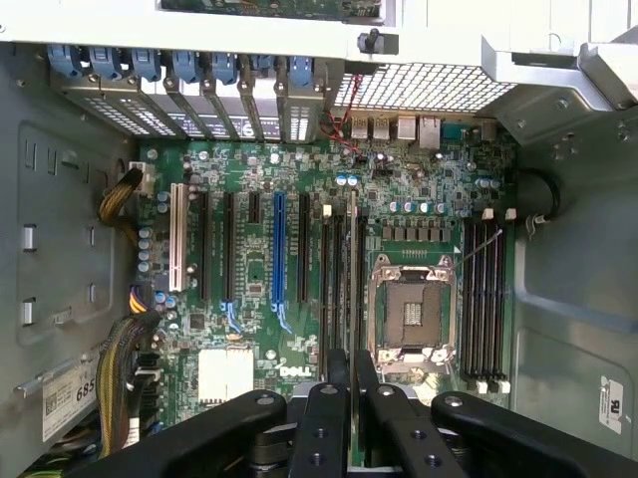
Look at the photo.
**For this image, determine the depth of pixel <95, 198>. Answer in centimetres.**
26.8

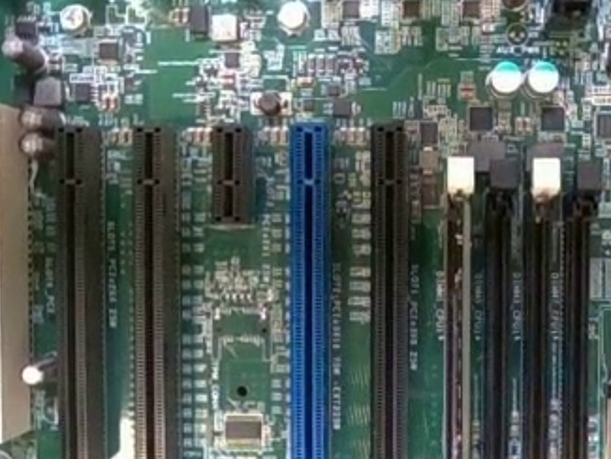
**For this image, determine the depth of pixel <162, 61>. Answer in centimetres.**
20.7

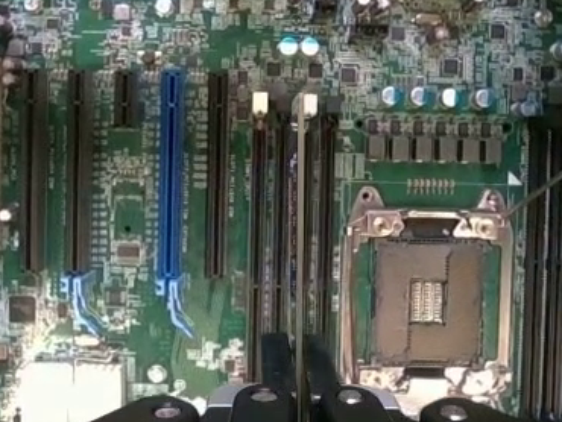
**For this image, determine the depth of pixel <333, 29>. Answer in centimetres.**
26.4

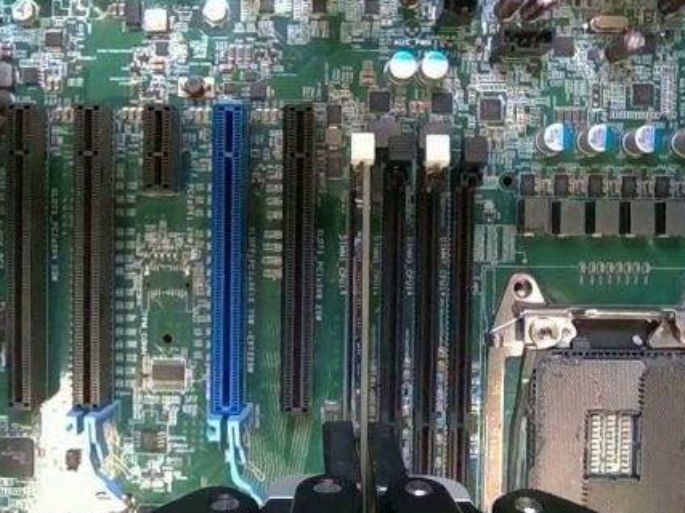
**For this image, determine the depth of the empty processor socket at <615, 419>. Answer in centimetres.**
19.5

